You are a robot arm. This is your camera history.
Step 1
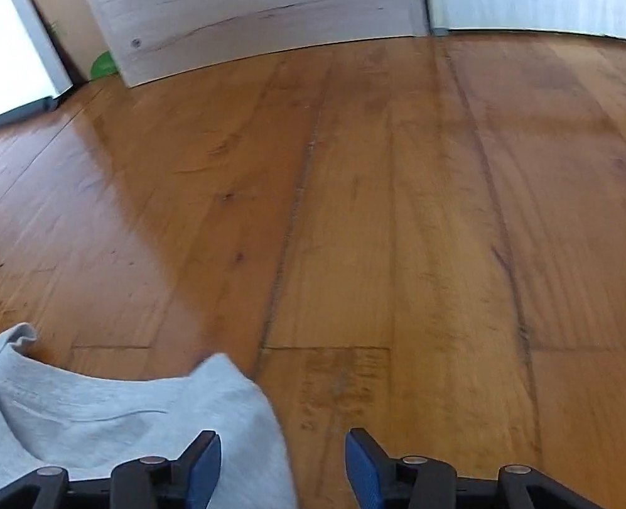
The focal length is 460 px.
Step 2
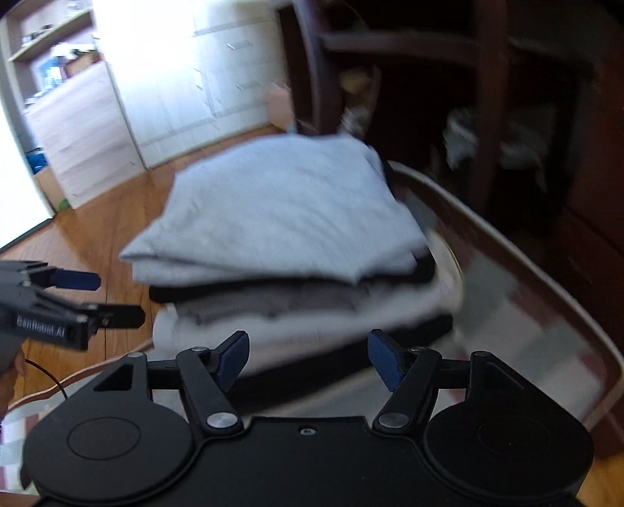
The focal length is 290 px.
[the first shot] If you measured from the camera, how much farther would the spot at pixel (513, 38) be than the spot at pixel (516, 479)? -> 509 mm
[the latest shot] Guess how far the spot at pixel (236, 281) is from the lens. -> 246 mm
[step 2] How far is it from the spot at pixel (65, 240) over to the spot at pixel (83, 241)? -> 167 mm
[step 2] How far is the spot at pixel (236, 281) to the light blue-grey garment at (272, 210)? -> 73 mm
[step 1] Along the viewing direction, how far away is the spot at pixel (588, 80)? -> 488 mm
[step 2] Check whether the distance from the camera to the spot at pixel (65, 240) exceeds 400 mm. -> Yes
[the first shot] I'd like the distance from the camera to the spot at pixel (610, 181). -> 349 mm
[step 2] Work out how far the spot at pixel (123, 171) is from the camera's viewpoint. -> 1148 mm
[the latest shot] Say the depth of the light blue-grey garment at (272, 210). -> 266 mm
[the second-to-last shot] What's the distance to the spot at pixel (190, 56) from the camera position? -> 683 mm
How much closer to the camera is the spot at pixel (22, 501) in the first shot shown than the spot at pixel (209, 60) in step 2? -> 944 mm
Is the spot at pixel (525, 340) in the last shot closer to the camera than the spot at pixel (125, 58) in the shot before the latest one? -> Yes
